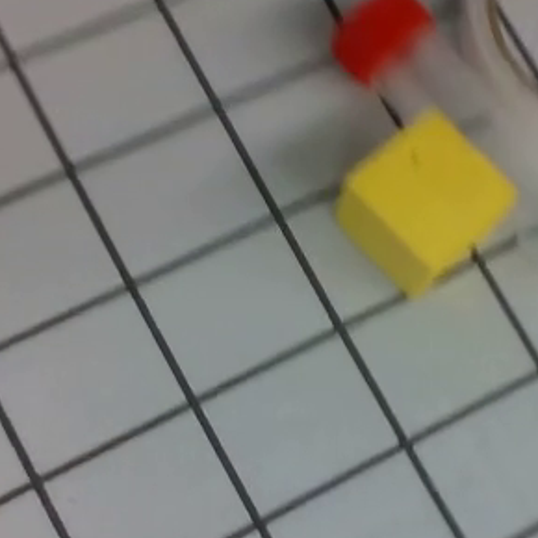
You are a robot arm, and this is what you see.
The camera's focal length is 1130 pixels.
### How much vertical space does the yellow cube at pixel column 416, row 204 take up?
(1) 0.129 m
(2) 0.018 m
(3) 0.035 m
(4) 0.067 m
3

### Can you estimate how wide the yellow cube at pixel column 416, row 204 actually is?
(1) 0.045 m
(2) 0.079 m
1

